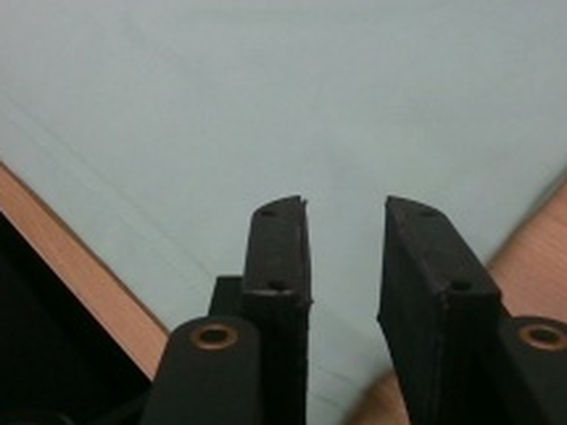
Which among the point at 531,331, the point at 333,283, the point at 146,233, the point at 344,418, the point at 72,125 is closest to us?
the point at 531,331

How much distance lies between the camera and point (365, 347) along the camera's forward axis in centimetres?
12.5

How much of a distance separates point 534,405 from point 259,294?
0.035 m

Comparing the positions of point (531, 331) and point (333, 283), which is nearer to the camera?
point (531, 331)

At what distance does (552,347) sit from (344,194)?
0.102 metres

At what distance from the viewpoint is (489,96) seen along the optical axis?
0.178m

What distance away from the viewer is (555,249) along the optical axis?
0.148m

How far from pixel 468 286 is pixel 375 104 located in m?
0.119

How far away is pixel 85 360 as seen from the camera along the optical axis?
18.7 centimetres

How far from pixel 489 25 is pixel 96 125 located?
0.460 feet

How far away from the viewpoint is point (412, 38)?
0.649 ft

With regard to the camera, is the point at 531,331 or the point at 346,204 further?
the point at 346,204

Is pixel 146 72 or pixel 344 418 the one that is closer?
pixel 344 418

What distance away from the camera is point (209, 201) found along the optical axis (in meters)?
0.174

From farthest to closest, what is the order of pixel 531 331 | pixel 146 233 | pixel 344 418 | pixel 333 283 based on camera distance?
pixel 146 233
pixel 333 283
pixel 344 418
pixel 531 331

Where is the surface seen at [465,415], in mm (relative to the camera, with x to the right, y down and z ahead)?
(23, 26, 73)

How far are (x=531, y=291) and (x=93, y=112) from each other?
6.04 inches

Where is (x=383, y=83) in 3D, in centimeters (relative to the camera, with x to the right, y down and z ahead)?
(3.3, -4.3, 18.9)

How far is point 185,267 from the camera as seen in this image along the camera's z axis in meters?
0.163

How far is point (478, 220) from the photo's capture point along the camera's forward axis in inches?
6.08

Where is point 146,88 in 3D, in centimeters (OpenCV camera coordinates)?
(-4.9, -4.4, 20.6)

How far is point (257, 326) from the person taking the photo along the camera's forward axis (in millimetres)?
75

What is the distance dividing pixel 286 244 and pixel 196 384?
3.0cm
